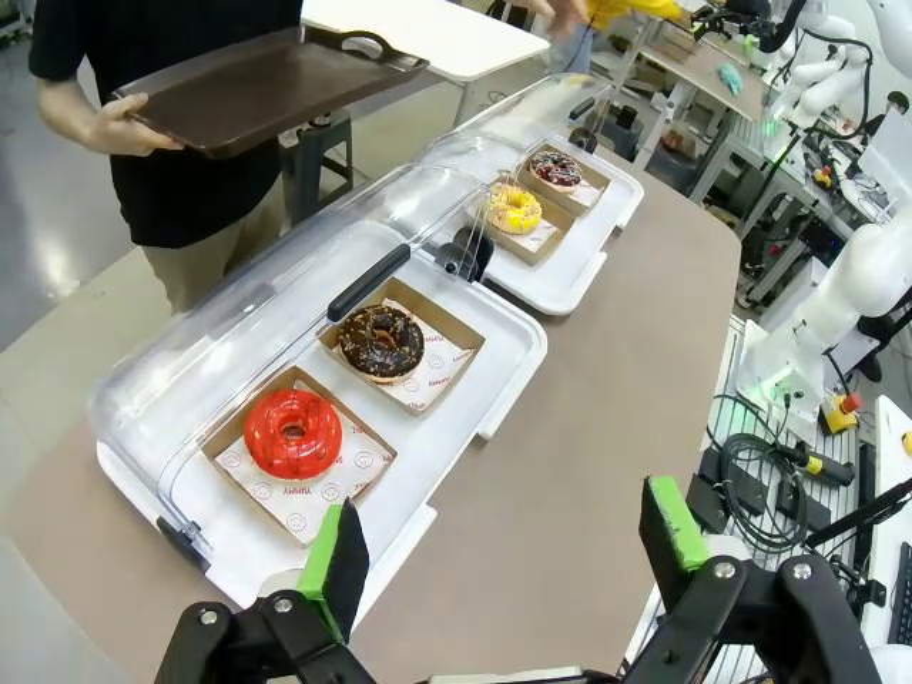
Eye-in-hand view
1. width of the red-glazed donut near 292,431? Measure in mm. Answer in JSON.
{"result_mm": 96}
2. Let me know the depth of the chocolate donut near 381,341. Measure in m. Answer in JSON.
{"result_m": 0.590}
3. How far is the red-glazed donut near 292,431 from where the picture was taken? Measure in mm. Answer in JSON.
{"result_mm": 491}
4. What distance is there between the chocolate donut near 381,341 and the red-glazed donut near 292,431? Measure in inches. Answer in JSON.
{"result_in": 6.1}
